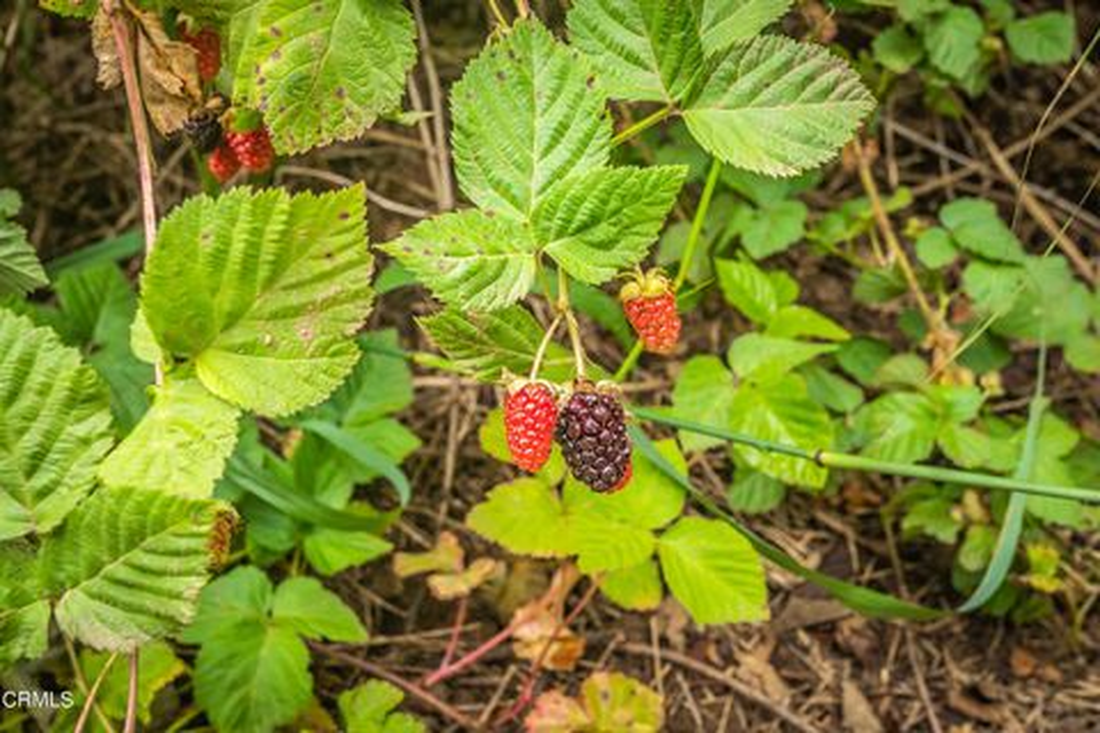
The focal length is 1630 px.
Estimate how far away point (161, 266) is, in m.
0.37
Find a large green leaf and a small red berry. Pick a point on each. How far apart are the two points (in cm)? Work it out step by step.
Large green leaf: at (262, 294), depth: about 38.5 cm
Small red berry: at (530, 424), depth: about 36.4 cm
Offset across the image: about 7.0 cm
Depth offset = 38.5 - 36.4 = 2.1 cm
Straight-line distance = sqrt(offset across the image^2 + depth offset^2) = sqrt(7.0^2 + 2.1^2) = 7.3 cm
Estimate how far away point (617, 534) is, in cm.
49.4
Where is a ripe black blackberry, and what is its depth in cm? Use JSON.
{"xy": [594, 436], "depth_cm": 36.4}
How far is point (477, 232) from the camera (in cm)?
36.8
